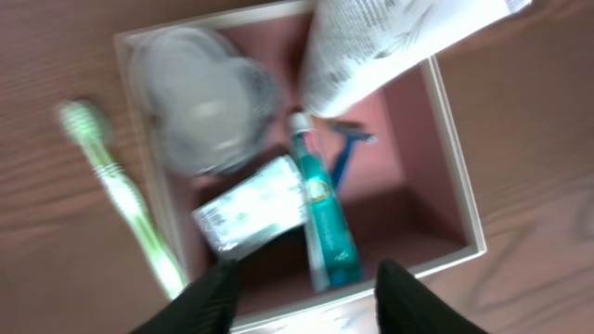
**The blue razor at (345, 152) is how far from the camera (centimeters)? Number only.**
28.1

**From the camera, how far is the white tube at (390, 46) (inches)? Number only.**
4.8

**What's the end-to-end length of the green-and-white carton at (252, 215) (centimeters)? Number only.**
8.8

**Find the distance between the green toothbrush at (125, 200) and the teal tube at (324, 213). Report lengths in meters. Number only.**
0.170

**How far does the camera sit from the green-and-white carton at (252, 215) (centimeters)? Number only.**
24.6

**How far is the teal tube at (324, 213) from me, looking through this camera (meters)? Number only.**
0.226

